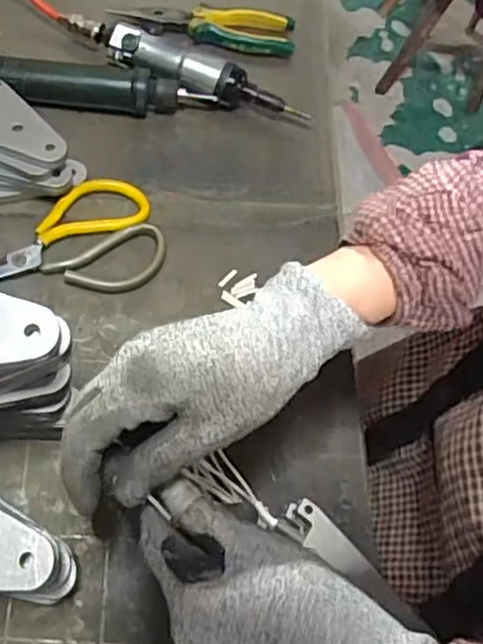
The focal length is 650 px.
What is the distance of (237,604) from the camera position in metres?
0.319

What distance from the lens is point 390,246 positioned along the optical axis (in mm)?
345

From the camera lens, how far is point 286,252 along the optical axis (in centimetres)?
59.3

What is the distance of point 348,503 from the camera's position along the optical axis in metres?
0.521

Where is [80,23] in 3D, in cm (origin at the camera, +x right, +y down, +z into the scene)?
(-16.4, -30.4, 62.5)

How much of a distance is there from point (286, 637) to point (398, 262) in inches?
7.30

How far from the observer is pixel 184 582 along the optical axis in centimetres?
32.3

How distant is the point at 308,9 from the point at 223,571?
2.028 ft

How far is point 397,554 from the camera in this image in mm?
584

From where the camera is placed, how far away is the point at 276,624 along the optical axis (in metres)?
0.318

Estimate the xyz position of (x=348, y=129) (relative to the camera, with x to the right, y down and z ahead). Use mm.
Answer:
(239, -462, 1576)

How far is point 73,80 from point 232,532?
1.453 feet

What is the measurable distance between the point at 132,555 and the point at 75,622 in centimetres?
5.9

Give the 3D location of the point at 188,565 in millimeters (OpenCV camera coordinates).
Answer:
(-29, 117, 331)

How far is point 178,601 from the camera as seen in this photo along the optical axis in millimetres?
322

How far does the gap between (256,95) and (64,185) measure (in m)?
0.213

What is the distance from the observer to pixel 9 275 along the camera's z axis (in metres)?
0.530

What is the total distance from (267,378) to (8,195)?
348 mm
